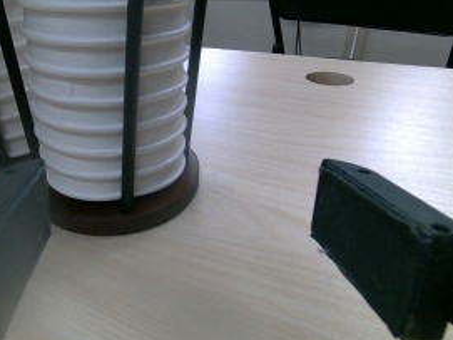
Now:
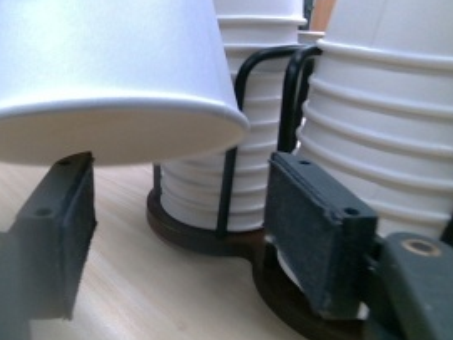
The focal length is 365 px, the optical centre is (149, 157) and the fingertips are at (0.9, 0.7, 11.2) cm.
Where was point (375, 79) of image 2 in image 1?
out of view
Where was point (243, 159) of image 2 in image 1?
out of view
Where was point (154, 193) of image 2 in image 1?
out of view
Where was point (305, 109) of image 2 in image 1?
[21, 29]
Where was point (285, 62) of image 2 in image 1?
out of view
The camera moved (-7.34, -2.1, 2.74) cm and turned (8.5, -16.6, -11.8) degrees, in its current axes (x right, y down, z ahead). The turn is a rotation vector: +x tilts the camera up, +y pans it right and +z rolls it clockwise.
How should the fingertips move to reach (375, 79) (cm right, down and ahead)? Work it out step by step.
Match in image 1: out of view, so can't triangulate
Depth by eye ~ 14.1 cm
Right of the camera = (x - centre x) * depth / focal length = (375 - 149) * 14.1 / 365 = 8.7 cm
Down from the camera = (y - centre y) * depth / focal length = (79 - 157) * 14.1 / 365 = -3.0 cm
Offset = (right, down, depth) - fingertips = (8.7, -3.0, 14.1) - (0.9, 0.7, 11.2) = (7.8, -3.7, 2.9) cm
Between the fingers? no
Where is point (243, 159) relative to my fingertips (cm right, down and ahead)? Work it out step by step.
Match in image 1: out of view, so can't triangulate
Depth by eye ~ 21.9 cm
Right of the camera = (x - centre x) * depth / focal length = (243 - 149) * 21.9 / 365 = 5.6 cm
Down from the camera = (y - centre y) * depth / focal length = (159 - 157) * 21.9 / 365 = 0.1 cm
Offset = (right, down, depth) - fingertips = (5.6, 0.1, 21.9) - (0.9, 0.7, 11.2) = (4.7, -0.6, 10.7) cm
Between the fingers? no
